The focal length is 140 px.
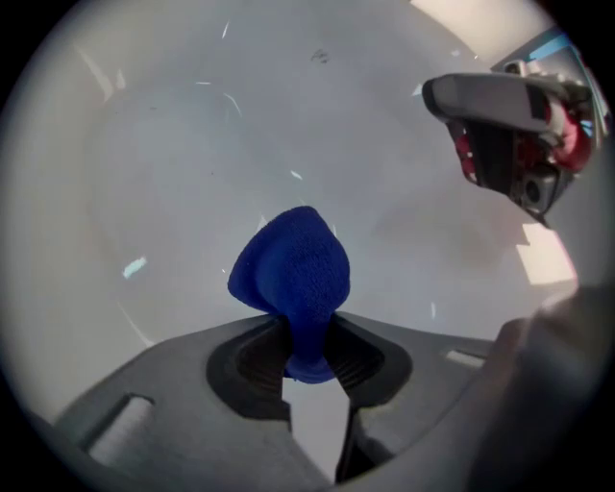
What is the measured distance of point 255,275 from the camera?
3.72 inches

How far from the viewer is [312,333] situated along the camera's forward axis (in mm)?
85

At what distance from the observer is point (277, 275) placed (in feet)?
0.28

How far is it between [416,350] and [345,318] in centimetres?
4.4

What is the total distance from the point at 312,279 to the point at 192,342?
6.7cm

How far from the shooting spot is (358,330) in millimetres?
66

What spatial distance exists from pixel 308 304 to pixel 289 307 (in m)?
0.01

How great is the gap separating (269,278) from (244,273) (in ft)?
0.07

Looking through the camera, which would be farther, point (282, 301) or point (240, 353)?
point (282, 301)

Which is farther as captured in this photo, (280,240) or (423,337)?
(280,240)

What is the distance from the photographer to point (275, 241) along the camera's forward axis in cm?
8.8

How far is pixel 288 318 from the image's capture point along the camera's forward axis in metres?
0.09

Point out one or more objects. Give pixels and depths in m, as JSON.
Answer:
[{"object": "blue cloth", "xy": [293, 274], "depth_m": 0.083}]

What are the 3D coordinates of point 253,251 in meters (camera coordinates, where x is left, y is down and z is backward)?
(0.035, 0.005, -0.093)

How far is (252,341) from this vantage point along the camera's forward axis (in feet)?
0.18

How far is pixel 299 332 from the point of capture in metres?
0.09

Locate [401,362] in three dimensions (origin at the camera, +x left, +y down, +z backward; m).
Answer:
(-0.035, 0.044, -0.039)
